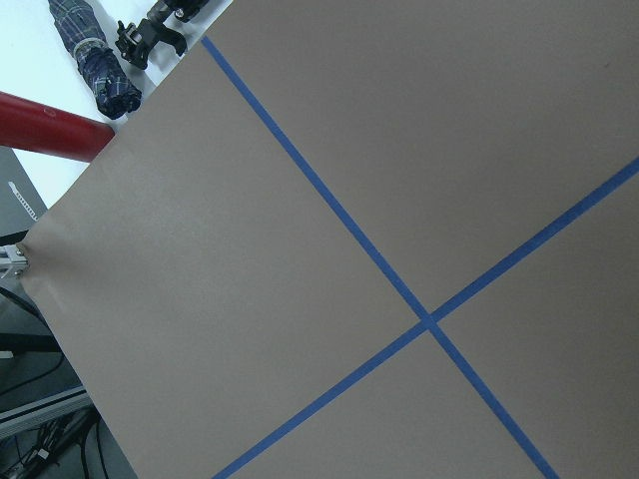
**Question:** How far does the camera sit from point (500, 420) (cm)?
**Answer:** roughly 42.1 centimetres

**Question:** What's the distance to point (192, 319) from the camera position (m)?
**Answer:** roughly 0.534 metres

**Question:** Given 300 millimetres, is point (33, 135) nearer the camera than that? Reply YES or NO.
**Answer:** NO

